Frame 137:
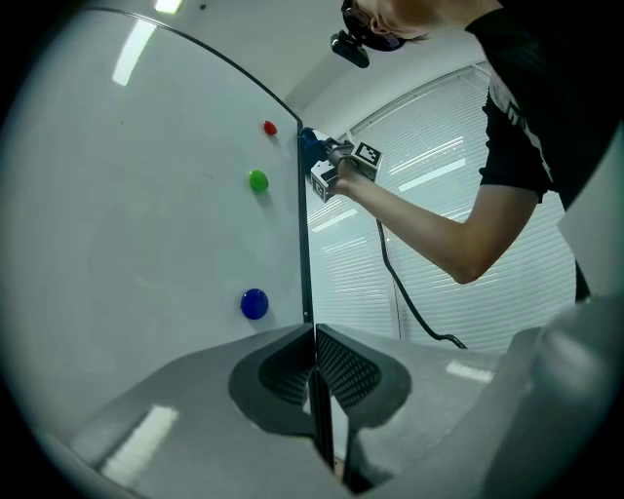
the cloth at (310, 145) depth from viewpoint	28.4 cm
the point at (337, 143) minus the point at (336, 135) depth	-73.8 cm
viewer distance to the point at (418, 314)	49.7 cm
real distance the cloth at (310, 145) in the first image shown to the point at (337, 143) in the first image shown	6.0 cm
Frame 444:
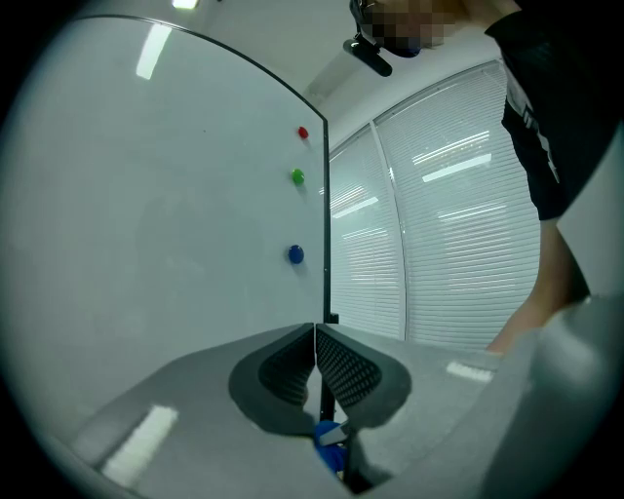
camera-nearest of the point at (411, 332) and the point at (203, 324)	The point at (203, 324)
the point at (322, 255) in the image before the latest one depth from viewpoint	93.1 cm
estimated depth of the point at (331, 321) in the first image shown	79.4 cm
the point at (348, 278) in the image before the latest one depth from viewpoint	77.1 cm
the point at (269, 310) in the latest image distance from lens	17.9 cm
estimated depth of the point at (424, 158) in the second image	59.9 cm
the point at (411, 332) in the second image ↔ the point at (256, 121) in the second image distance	88.0 cm
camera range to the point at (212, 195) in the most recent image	14.0 cm
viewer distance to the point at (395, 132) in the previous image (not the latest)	68.5 cm
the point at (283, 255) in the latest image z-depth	20.7 cm
